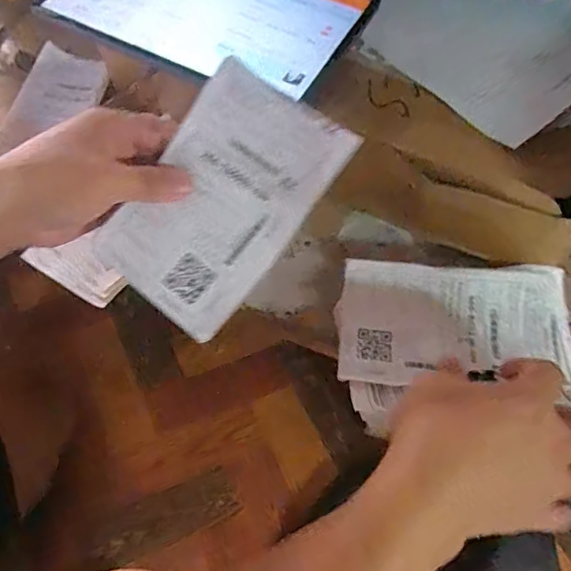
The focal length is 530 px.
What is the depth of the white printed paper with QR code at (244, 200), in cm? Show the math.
Endpoints: (293, 100), (147, 301)
Actual size ≈ 15.2 cm
Apparent size = √((293 − 147)² + (301 − 100)²) = 248 px
Distance = focal length × actual size ÷ apparent size = 530 × 15.2 ÷ 248 = 32.5 cm
